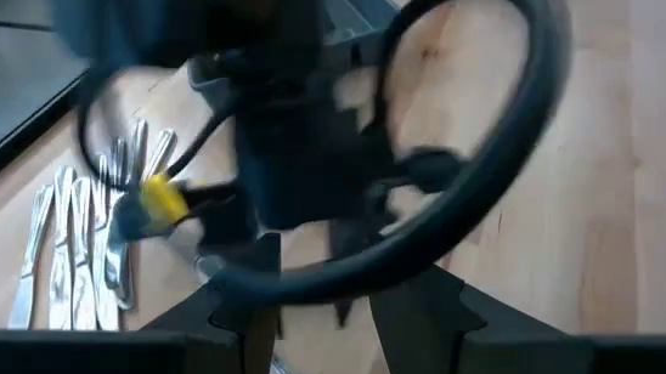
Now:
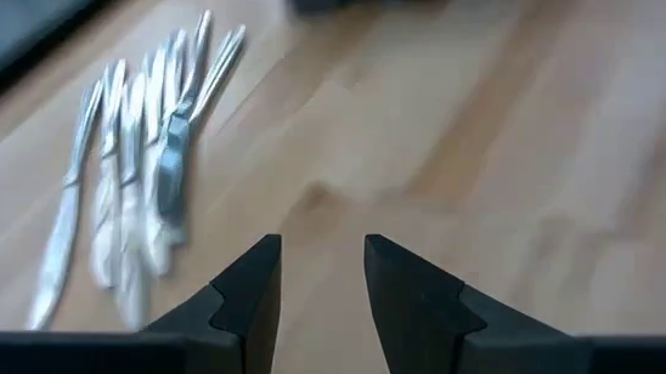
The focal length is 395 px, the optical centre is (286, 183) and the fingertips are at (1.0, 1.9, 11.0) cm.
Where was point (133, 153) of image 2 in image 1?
[83, 241]
